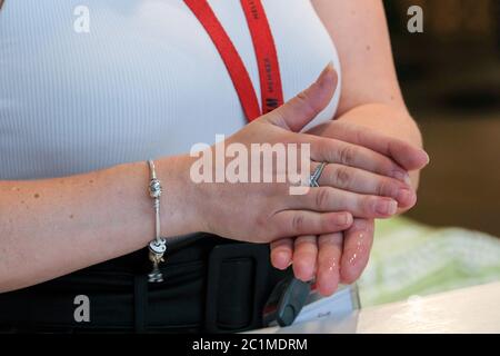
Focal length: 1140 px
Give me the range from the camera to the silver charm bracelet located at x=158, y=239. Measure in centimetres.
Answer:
81.9 cm.
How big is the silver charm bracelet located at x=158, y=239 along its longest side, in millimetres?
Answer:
87 mm.
